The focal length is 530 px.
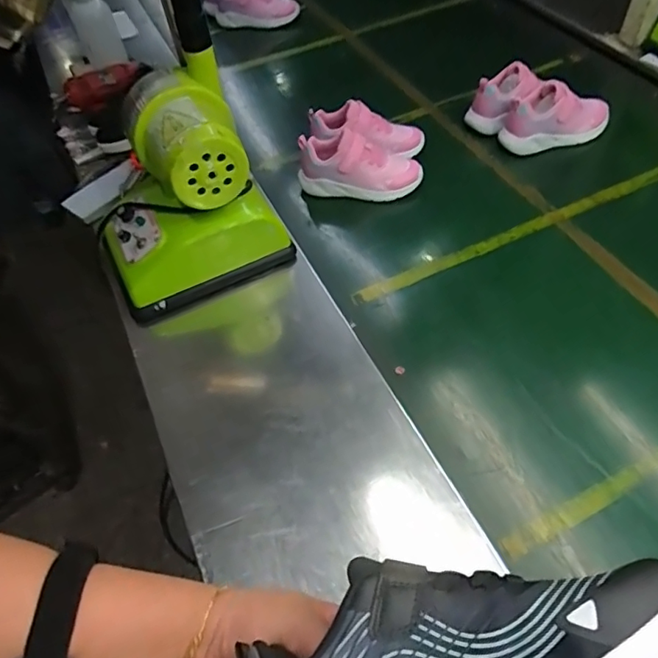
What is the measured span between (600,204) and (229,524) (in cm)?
70.0

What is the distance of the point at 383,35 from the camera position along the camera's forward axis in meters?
1.19

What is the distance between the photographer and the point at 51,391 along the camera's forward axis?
1410mm

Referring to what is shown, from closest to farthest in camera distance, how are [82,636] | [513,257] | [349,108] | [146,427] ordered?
[82,636]
[513,257]
[349,108]
[146,427]

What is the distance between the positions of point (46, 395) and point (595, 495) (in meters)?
1.32

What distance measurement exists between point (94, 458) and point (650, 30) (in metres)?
1.52

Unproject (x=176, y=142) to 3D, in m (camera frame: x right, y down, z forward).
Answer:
(-0.171, -0.209, 0.597)

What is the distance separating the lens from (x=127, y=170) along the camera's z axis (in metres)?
0.86

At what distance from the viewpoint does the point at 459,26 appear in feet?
4.13

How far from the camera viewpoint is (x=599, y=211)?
0.81m

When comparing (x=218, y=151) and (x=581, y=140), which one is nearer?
(x=218, y=151)

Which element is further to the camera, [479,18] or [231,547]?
[479,18]

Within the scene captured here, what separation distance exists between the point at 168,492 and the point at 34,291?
67.4 cm

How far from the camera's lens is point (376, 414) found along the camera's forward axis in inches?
23.78

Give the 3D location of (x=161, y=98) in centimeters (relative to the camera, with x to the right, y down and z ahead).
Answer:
(-19.6, -27.0, 62.6)

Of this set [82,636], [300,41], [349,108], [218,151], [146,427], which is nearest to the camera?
[82,636]

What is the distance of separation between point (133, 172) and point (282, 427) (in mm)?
493

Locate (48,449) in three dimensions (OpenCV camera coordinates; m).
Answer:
(-0.706, 0.302, 1.332)

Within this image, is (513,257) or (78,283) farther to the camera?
(78,283)

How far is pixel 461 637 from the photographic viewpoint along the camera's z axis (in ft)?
0.78

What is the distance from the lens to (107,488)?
1.32 metres

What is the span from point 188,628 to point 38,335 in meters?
1.36

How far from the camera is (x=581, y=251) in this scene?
72.6 cm
